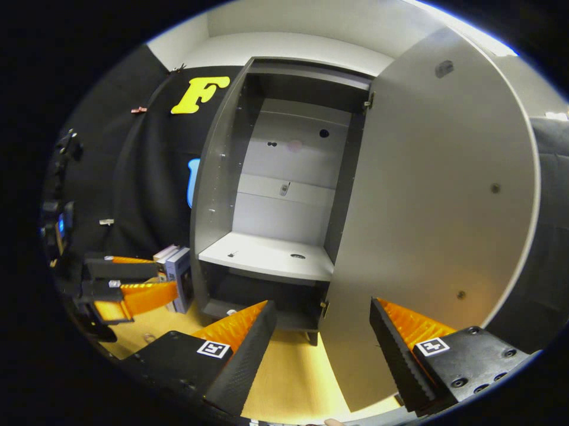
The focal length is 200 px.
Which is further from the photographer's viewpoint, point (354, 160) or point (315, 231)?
point (315, 231)

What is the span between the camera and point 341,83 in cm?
38.1

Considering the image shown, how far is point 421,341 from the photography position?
0.191 feet

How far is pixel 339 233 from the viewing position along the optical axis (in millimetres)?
530

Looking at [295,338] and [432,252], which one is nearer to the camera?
[432,252]

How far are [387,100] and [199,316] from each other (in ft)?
2.99

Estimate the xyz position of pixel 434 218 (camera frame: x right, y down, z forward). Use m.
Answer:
(0.160, 0.006, 0.157)

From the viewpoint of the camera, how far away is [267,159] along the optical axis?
671 millimetres

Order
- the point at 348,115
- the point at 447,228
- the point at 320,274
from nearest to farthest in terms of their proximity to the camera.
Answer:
the point at 447,228
the point at 320,274
the point at 348,115

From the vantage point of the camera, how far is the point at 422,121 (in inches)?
7.21

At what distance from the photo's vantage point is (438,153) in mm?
156

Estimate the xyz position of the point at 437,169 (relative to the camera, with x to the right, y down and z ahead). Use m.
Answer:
(0.171, -0.060, 0.159)

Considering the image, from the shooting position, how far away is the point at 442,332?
0.190ft

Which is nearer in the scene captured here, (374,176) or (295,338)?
(374,176)

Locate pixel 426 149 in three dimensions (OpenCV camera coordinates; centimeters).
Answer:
(17.5, -9.6, 17.9)

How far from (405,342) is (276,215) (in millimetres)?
649

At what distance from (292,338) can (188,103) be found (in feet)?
4.31

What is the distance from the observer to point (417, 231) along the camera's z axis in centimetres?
18.3

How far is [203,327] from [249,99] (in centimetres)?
85.3

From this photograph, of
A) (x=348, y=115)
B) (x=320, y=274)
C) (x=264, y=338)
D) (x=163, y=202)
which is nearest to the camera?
(x=264, y=338)

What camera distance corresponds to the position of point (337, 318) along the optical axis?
0.35 m

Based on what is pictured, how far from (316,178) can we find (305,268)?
369 millimetres

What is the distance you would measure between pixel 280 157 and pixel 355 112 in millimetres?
336
